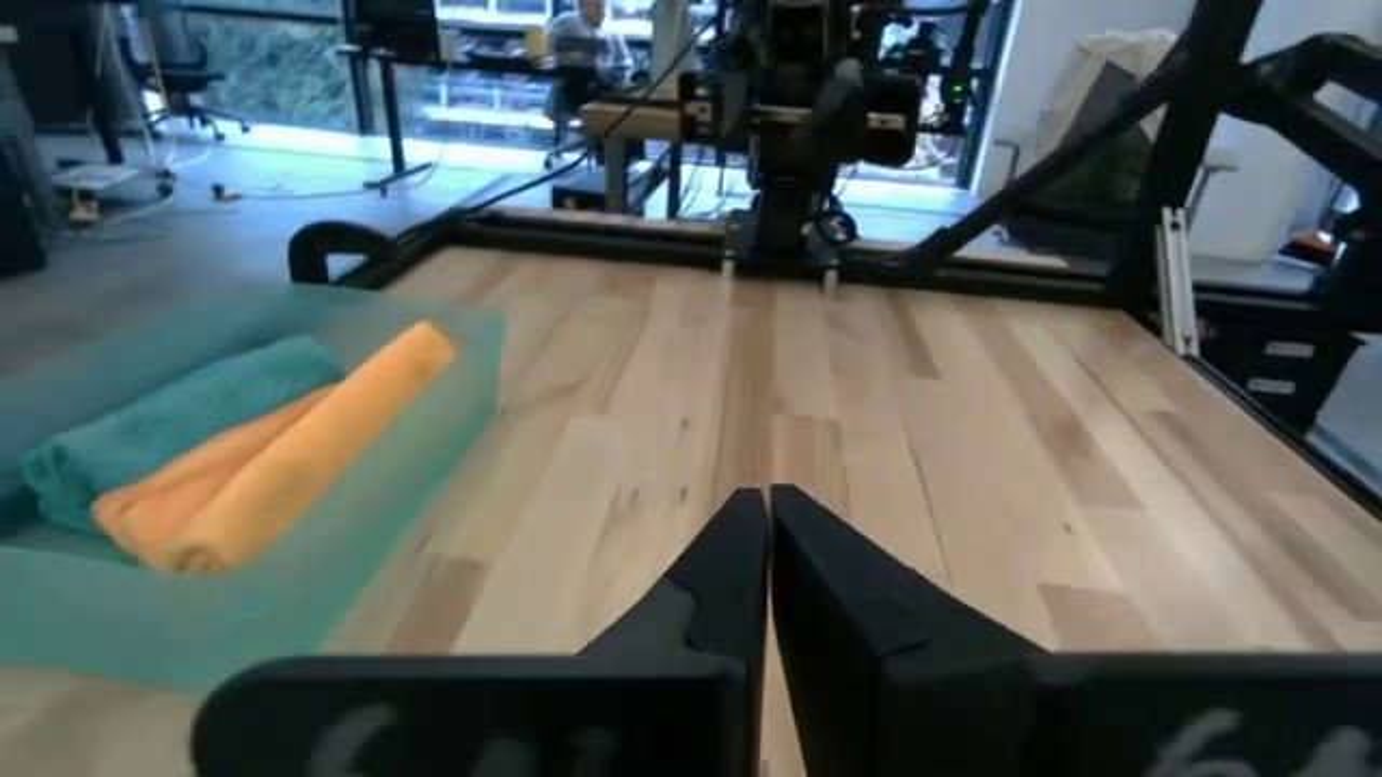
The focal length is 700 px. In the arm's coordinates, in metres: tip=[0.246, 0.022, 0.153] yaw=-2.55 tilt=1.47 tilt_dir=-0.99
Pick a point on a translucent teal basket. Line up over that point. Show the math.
Translucent teal basket: pixel (122, 622)
Going straight down, the gripper lands: below the picture
Error right in the picture ≈ -0.200 m
Error up in the picture ≈ 0.091 m
Picture right, in the arm's axes = (cos(yaw), sin(yaw)) = (cos(-2.55), sin(-2.55)) = (-0.830, -0.558)
Picture up, in the arm's axes = (-sin(yaw), cos(yaw)) = (0.558, -0.830)
Move = error right · picture right + error up · picture up = -0.200 · (-0.830, -0.558) + 0.091 · (0.558, -0.830) = (0.217, 0.036) m
Target = tip + move = (0.246, 0.022) + (0.217, 0.036) = (0.463, 0.058) m
Length of the move = √(0.217² + 0.036²) = 0.220 m
Lined up before the move (within 0.02 m)? 0.220 ≥ 0.02, so no
